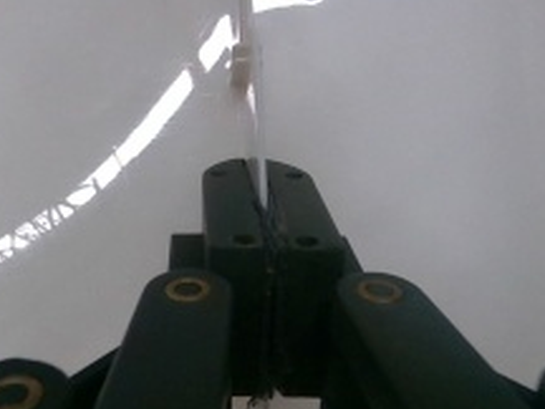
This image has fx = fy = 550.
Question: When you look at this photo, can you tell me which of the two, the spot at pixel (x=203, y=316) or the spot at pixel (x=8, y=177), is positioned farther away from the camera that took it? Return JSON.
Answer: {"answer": "spot at pixel (x=8, y=177)"}

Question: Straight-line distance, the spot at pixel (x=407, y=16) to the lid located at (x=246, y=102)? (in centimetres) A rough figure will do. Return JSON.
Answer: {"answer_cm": 6}

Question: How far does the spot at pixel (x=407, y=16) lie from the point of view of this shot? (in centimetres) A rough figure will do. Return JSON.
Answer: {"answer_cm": 19}

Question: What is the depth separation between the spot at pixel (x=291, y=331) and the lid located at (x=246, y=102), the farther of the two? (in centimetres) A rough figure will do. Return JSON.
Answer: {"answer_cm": 9}

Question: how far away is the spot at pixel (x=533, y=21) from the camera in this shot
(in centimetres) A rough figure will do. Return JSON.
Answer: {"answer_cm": 19}

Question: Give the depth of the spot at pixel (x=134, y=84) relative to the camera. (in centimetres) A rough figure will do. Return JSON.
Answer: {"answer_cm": 18}

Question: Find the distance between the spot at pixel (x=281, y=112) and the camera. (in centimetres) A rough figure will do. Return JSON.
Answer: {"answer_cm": 18}

